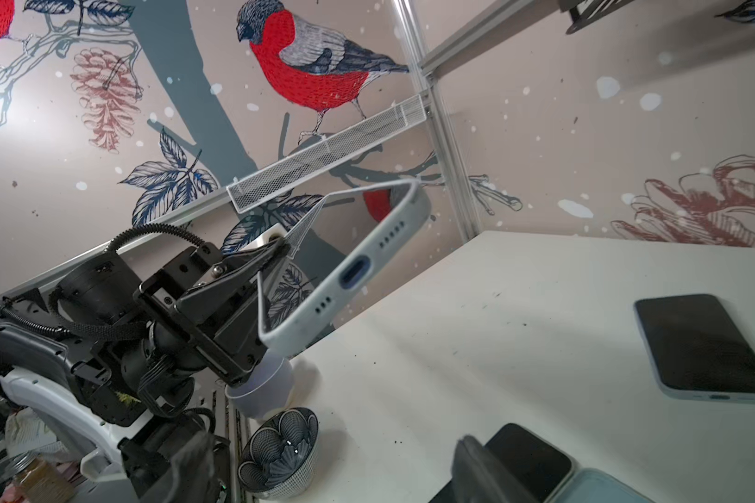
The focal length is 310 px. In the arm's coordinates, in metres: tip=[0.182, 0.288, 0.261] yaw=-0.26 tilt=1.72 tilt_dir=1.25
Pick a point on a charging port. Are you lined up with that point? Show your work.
Charging port: at (357, 270)
Where the gripper would land, going straight down: below the image
Gap right in the image ≈ 0.025 m
Gap up in the image ≈ 0.018 m
Image right, in the arm's axes = (cos(yaw), sin(yaw)) = (cos(-0.26), sin(-0.26)) = (0.966, -0.257)
Image up, in the arm's axes = (-sin(yaw), cos(yaw)) = (0.257, 0.966)
Move = gap right × image right + gap up × image up = 0.025 × (0.966, -0.257) + 0.018 × (0.257, 0.966) = (0.029, 0.011) m
Goal = tip + move = (0.182, 0.288) + (0.029, 0.011) = (0.211, 0.299) m
Length of the move = √(0.029² + 0.011²) = 0.031 m
Lined up (within 0.02 m)? 0.031 ≥ 0.02, so no
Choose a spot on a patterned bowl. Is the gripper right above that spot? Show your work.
Patterned bowl: at (279, 454)
Where the gripper would land, going straight down: below the image
Gap right in the image ≈ -0.175 m
Gap up in the image ≈ 0.270 m
Image right, in the arm's axes = (cos(yaw), sin(yaw)) = (cos(-0.26), sin(-0.26)) = (0.966, -0.257)
Image up, in the arm's axes = (-sin(yaw), cos(yaw)) = (0.257, 0.966)
Move = gap right × image right + gap up × image up = -0.175 × (0.966, -0.257) + 0.270 × (0.257, 0.966) = (-0.100, 0.306) m
Goal = tip + move = (0.182, 0.288) + (-0.100, 0.306) = (0.082, 0.594) m
Length of the move = √((-0.100)² + 0.306²) = 0.322 m
Lined up (within 0.02 m)? 0.322 ≥ 0.02, so no
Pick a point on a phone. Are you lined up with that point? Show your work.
Phone: at (706, 363)
Where the gripper would land, going straight down: below the image
Gap right in the image ≈ 0.302 m
Gap up in the image ≈ 0.187 m
Image right, in the arm's axes = (cos(yaw), sin(yaw)) = (cos(-0.26), sin(-0.26)) = (0.966, -0.257)
Image up, in the arm's axes = (-sin(yaw), cos(yaw)) = (0.257, 0.966)
Move = gap right × image right + gap up × image up = 0.302 × (0.966, -0.257) + 0.187 × (0.257, 0.966) = (0.340, 0.103) m
Goal = tip + move = (0.182, 0.288) + (0.340, 0.103) = (0.522, 0.391) m
Length of the move = √(0.340² + 0.103²) = 0.355 m
Lined up (within 0.02 m)? 0.355 ≥ 0.02, so no
